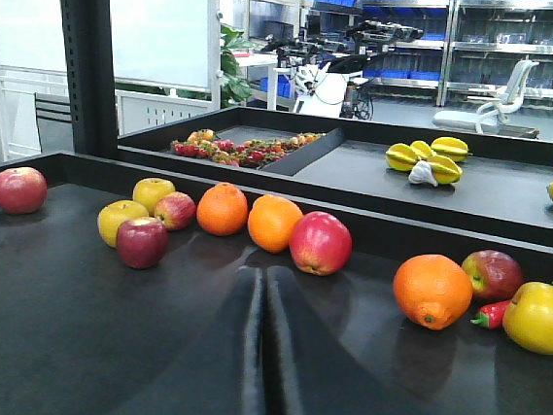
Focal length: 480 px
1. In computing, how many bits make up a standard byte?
A standard byte is made up of eight bits.
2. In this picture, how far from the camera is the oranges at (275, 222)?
approximately 780 millimetres
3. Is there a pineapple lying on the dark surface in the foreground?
No, there isn't.
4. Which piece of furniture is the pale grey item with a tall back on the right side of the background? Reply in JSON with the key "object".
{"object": "chair"}
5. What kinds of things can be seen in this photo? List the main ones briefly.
Oranges, apples, other fruit, black trays, shelves, a chair, a plant
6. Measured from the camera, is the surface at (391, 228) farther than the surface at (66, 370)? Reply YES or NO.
YES
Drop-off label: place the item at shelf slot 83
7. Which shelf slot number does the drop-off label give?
The drop-off label gives shelf slot 83.
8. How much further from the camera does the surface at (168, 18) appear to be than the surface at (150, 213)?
approximately 778 millimetres
